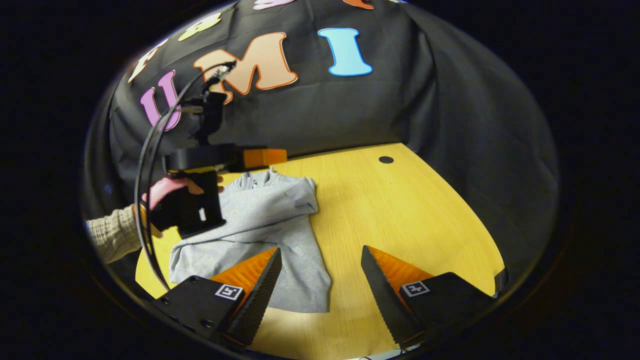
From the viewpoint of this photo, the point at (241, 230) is 31 centimetres away.
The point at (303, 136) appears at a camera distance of 58 centimetres.
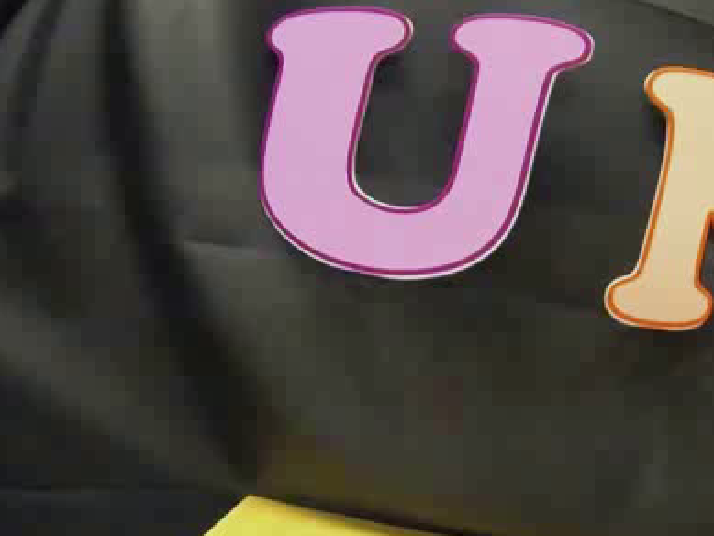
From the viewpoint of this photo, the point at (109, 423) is 64 centimetres away.
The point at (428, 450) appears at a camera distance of 59 centimetres.
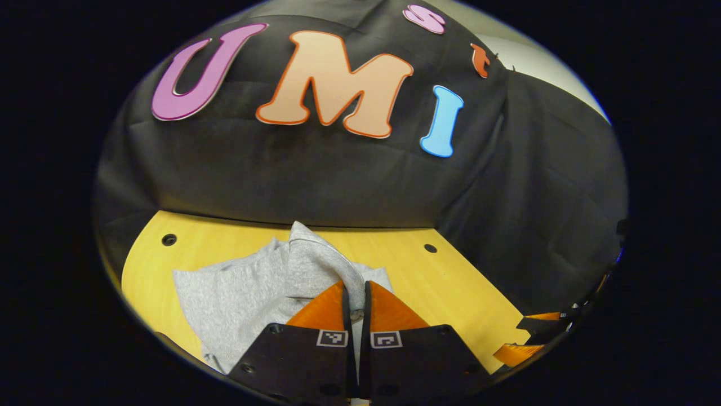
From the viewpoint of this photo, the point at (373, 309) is 9 centimetres away.
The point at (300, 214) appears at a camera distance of 47 centimetres.
